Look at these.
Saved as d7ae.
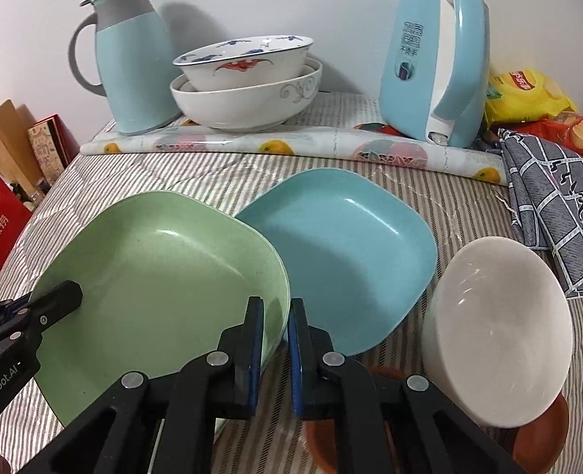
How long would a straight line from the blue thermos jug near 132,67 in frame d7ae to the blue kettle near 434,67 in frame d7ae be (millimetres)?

378 millimeters

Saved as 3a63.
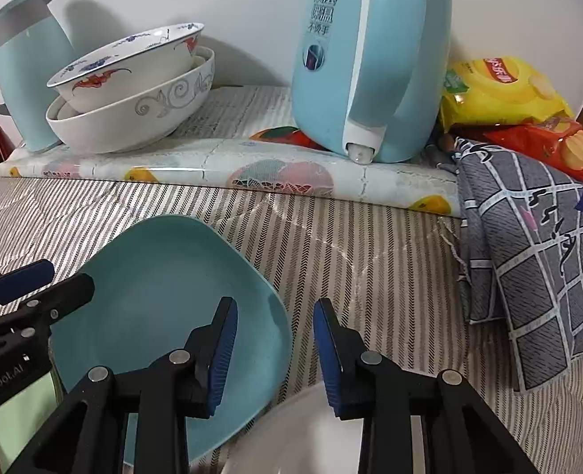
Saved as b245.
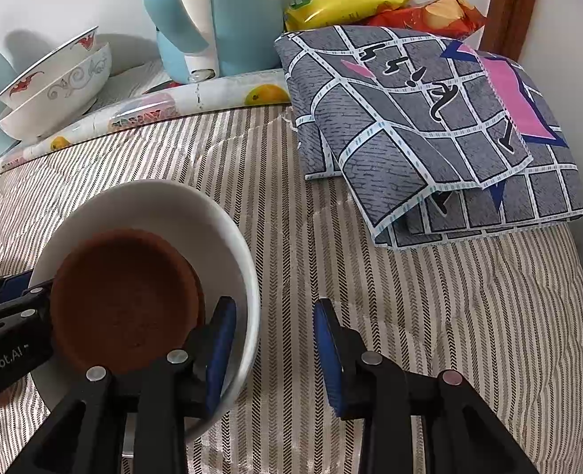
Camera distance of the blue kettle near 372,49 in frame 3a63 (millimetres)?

109 millimeters

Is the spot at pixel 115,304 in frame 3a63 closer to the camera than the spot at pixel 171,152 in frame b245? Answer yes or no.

Yes

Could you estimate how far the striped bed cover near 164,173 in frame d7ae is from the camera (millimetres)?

293 millimeters

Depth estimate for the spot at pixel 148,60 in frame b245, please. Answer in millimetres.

322 millimeters

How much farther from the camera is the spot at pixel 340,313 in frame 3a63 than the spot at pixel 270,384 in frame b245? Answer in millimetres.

43 millimeters

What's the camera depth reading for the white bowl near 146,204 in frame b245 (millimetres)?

121 millimeters

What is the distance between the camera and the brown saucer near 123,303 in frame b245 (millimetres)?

107 millimeters

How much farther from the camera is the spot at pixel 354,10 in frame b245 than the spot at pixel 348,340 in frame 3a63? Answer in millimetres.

122 millimeters

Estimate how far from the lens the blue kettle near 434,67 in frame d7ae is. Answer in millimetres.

218 millimeters

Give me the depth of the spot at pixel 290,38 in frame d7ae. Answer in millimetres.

320 millimeters

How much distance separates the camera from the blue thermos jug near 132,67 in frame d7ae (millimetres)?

276 millimeters

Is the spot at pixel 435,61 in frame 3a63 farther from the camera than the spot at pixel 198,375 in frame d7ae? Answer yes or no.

Yes

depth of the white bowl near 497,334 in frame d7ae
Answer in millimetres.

164 millimeters

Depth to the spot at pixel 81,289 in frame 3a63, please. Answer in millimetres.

120 millimeters

